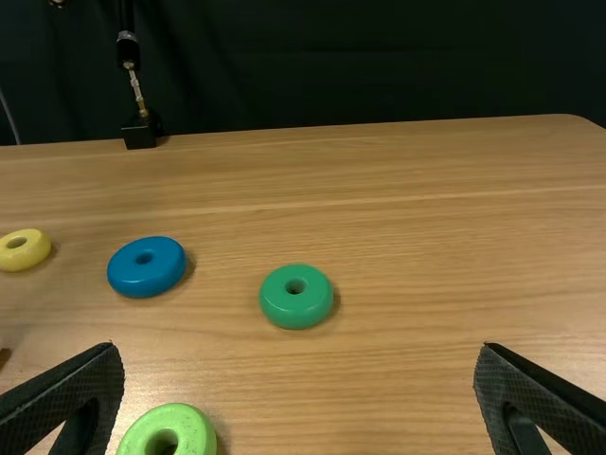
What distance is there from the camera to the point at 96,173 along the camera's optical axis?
507 millimetres

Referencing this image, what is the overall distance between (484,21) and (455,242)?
46.3cm

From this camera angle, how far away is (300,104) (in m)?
0.69

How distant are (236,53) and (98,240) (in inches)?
16.94

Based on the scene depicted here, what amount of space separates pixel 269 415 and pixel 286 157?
0.36 meters

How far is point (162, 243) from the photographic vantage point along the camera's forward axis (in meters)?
0.34

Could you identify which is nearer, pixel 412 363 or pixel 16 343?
pixel 412 363

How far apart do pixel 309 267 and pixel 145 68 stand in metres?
0.57

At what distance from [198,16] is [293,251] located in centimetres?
49.4

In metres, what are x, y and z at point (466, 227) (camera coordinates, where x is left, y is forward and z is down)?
(-0.170, 0.368, -0.002)

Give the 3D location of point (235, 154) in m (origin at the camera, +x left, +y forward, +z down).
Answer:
(0.089, 0.535, -0.109)

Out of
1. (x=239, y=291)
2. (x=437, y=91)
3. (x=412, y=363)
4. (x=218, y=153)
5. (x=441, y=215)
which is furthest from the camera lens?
(x=437, y=91)

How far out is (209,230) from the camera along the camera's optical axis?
386 mm

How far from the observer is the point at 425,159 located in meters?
0.49

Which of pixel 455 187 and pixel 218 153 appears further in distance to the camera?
pixel 218 153

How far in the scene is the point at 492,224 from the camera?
0.37 meters

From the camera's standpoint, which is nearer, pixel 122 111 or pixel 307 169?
pixel 307 169

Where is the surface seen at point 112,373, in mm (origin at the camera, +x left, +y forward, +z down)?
(46, 91, 36)

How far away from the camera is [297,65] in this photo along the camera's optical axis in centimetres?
65.5

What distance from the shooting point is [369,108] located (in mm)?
689

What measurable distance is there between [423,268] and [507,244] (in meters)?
0.09

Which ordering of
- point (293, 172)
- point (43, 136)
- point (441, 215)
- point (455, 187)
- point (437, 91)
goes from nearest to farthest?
point (441, 215)
point (455, 187)
point (293, 172)
point (437, 91)
point (43, 136)

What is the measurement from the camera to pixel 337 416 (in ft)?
0.73
